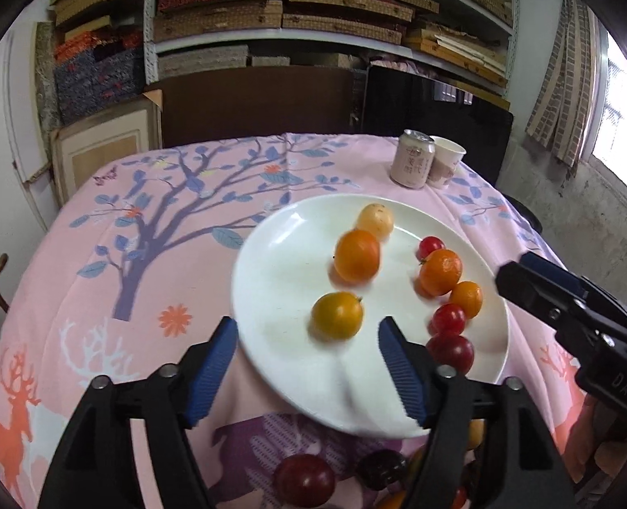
Of the pink cloth at (105, 274) and the spot at (338, 439), which sits deeper in the scene?
A. the pink cloth at (105, 274) B. the spot at (338, 439)
A
Find the distance between the paper cup at (444, 161) and the camera.
A. 56 cm B. 37 cm
B
Between the spot at (398, 239) and the yellow-orange fruit at (337, 315), what's the distance?
A. 22 cm B. 15 cm
B
In this image, is the yellow-orange fruit at (337, 315) over 7 cm away from the camera?
A. No B. Yes
B
Of the white plate at (278, 283) and the drink can at (412, 164), is the latter farther from the camera?
A. No B. Yes
B
Determine whether the spot at (341, 186) is positioned at a distance of less than 70 cm from the camera.
A. No B. Yes
B
